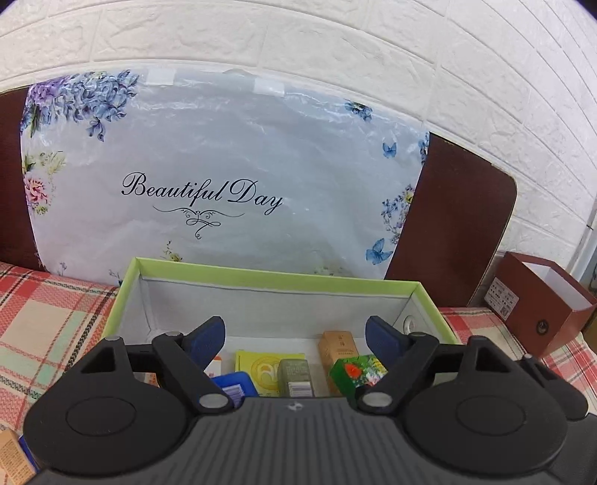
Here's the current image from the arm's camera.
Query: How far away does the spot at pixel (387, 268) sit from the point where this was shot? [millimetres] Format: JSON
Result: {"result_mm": 349}
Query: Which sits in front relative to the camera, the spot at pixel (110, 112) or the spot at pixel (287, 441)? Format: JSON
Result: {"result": "spot at pixel (287, 441)"}
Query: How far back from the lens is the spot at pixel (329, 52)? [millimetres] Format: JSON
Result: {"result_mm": 231}
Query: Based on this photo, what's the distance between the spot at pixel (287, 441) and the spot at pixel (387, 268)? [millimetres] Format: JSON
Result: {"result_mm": 327}
